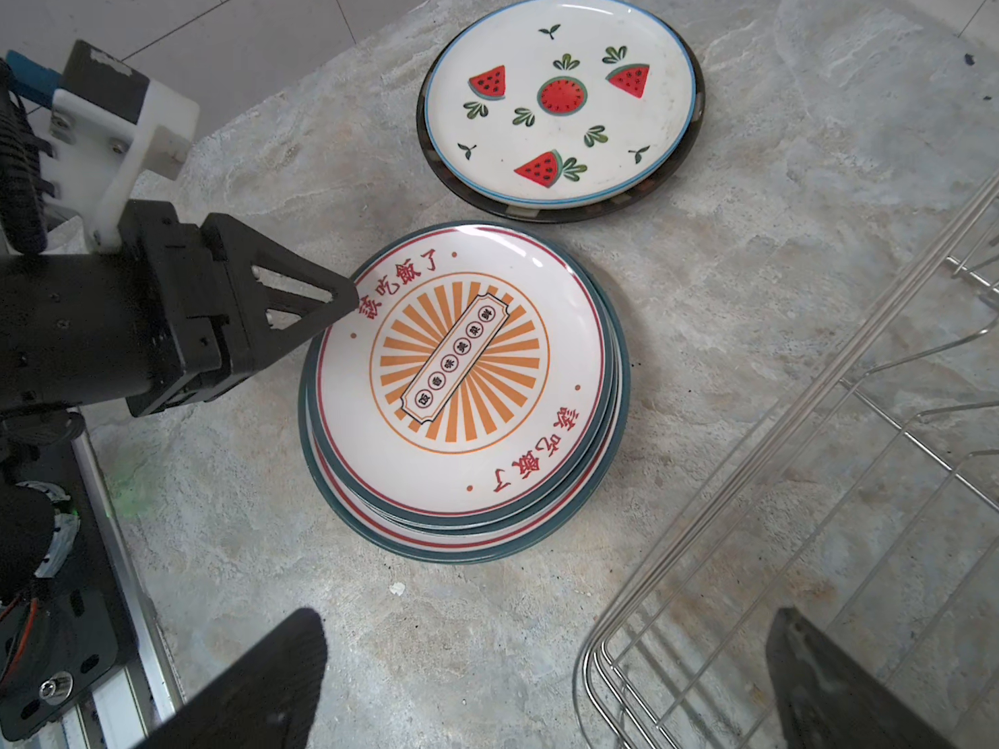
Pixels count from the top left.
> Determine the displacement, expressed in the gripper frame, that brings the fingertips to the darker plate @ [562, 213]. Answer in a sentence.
From the current fingertip position, the darker plate @ [562, 213] is reached by moving 24 mm right, 40 mm up and 268 mm forward.
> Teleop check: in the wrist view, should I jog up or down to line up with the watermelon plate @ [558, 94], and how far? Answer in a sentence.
For the arm to point straight at the watermelon plate @ [558, 94], its up/down shift in the gripper's own frame is 113 mm up.
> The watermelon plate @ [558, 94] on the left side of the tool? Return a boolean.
false
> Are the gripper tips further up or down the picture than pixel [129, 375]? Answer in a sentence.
In the picture, the gripper tips appear further down.
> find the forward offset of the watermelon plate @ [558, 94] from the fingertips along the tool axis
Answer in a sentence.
Only counting the approach direction, the watermelon plate @ [558, 94] is forward of the fingertip plane by 359 mm.
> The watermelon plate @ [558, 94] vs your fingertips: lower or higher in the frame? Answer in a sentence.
The watermelon plate @ [558, 94] is higher in the frame.
